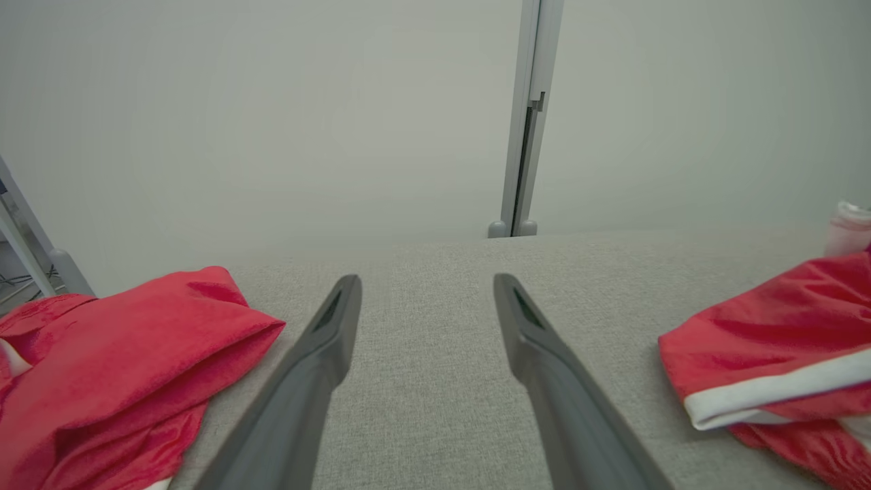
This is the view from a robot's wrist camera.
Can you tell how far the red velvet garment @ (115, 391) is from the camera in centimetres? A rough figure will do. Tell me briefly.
Roughly 17 centimetres from the viewpoint.
